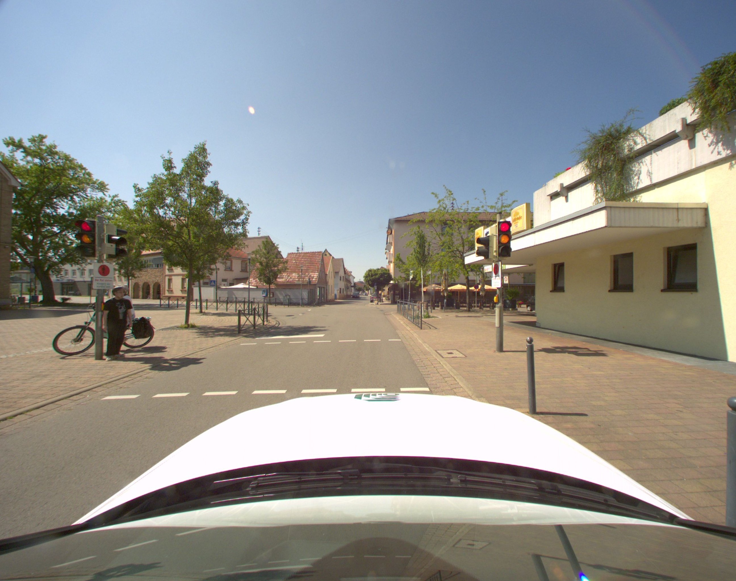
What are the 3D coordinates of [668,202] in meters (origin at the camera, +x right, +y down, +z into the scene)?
(6.70, -1.94, 6.25)

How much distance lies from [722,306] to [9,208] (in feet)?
128

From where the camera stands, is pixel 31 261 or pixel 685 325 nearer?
pixel 685 325

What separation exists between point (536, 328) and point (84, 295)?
8907cm

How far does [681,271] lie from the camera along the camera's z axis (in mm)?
6152

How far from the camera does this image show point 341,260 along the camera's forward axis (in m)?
61.0

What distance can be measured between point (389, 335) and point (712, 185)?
8.05 meters

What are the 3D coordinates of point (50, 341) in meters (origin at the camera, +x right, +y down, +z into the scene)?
(-9.98, 1.61, 8.52)

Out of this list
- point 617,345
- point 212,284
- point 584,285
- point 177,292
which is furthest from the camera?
point 177,292

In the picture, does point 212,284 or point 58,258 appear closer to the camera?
point 58,258

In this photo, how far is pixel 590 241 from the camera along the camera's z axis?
751 cm

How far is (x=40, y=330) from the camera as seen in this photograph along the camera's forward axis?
10930mm

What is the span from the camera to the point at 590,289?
8.30 metres

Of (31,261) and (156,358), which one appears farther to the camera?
(31,261)

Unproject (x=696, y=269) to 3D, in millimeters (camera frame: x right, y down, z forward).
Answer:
(6702, -388, 5706)

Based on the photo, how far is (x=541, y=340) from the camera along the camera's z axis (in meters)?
7.65

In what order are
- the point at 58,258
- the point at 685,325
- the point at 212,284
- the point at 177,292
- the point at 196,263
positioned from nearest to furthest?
the point at 685,325 < the point at 196,263 < the point at 58,258 < the point at 212,284 < the point at 177,292

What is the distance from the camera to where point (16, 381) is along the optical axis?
4765 mm

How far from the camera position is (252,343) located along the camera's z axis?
8.48 metres

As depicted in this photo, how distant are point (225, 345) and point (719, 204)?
1195 cm

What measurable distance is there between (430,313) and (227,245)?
12248 mm

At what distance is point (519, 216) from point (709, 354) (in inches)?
199

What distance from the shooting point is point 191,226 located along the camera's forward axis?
1126 centimetres
